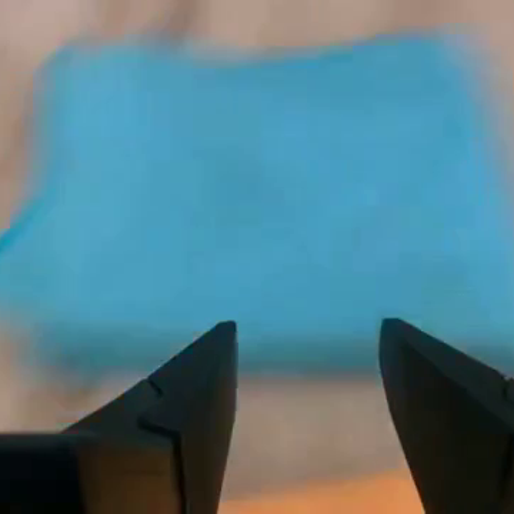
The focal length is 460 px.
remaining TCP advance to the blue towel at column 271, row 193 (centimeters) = 10.1
